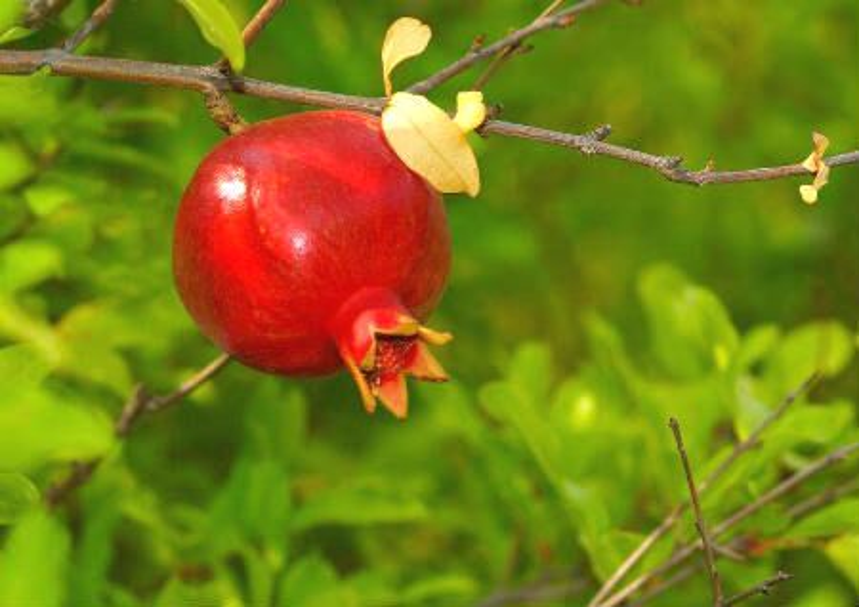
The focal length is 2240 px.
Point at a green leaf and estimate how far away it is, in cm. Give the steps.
Pixel: (359, 506)
Endpoints: (296, 512), (422, 502)
Size in pixels = sqrt((422 - 296)^2 + (512 - 502)^2) = 126 px
Actual size: about 4.7 cm
Distance = focal length * actual size / size in pixels = 2240 * 4.7 / 126 = 83.6 cm
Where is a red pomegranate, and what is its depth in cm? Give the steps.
Pixel: (315, 252)
Endpoints: (216, 149), (434, 378)
Size in pixels = sqrt((434 - 216)^2 + (378 - 149)^2) = 316 px
Actual size: about 8.3 cm
Distance = focal length * actual size / size in pixels = 2240 * 8.3 / 316 = 58.8 cm
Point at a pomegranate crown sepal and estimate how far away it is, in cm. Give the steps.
Pixel: (384, 348)
Endpoints: (356, 294), (407, 413)
Size in pixels = sqrt((407 - 356)^2 + (413 - 294)^2) = 129 px
Actual size: about 3.5 cm
Distance = focal length * actual size / size in pixels = 2240 * 3.5 / 129 = 60.8 cm
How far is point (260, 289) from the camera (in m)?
0.585
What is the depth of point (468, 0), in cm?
111.1
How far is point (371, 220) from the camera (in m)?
0.588
